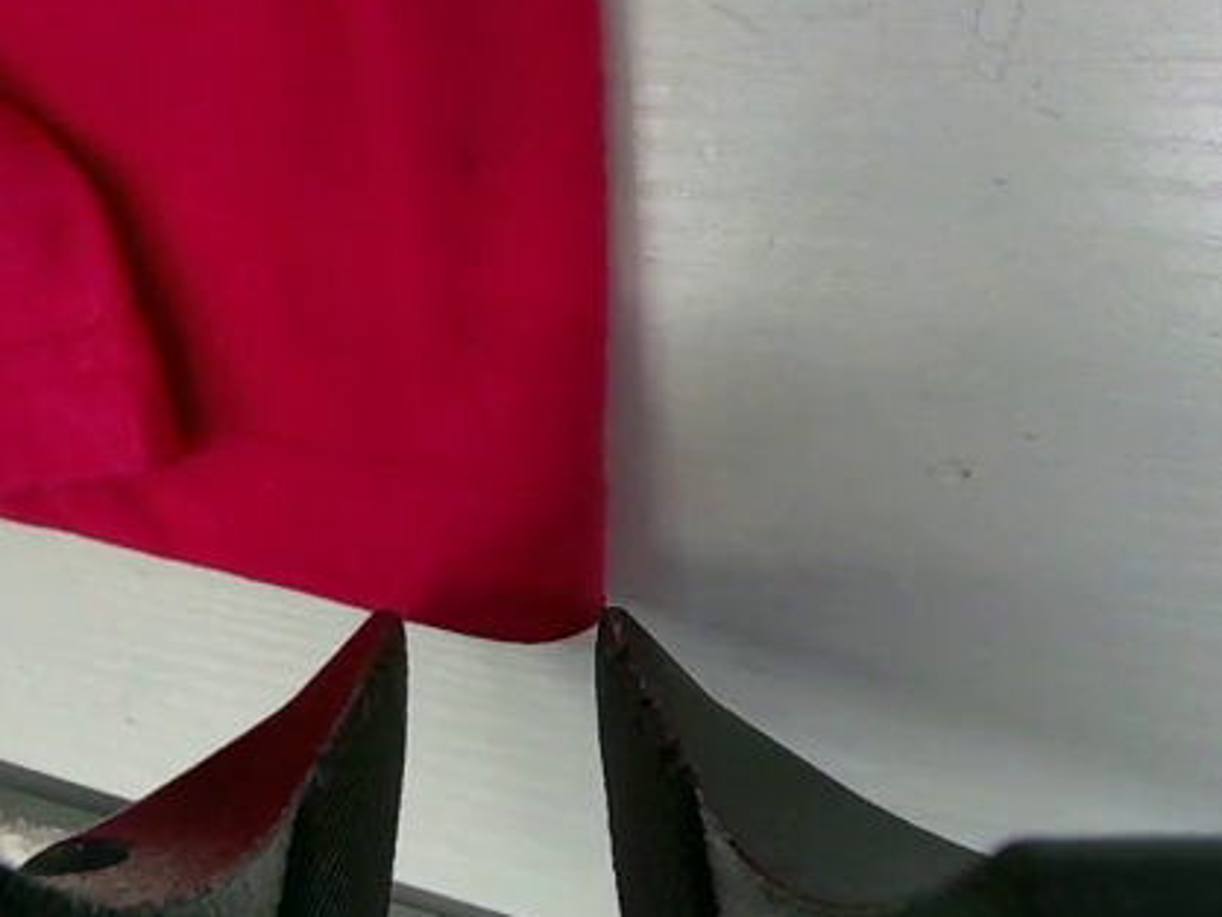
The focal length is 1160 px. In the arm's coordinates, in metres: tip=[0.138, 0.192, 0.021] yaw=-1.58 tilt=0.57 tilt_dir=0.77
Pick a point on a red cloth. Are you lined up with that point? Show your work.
Red cloth: at (86, 145)
Where the gripper would land: (533, 575)
Offset right in the image: about -0.063 m
Offset up in the image: about 0.053 m
Image right, in the arm's axes = (cos(yaw), sin(yaw)) = (cos(-1.58), sin(-1.58)) = (-0.009, -1.000)
Image up, in the arm's axes = (-sin(yaw), cos(yaw)) = (1.000, -0.009)
Move = offset right * image right + offset up * image up = -0.063 * (-0.009, -1.000) + 0.053 * (1.000, -0.009) = (0.054, 0.063) m
Goal = tip + move = (0.138, 0.192) + (0.054, 0.063) = (0.192, 0.255) m
Distance to move = sqrt(0.054^2 + 0.063^2) = 0.083 m
Lined up (within 0.02 m)? 0.083 >= 0.02, so no
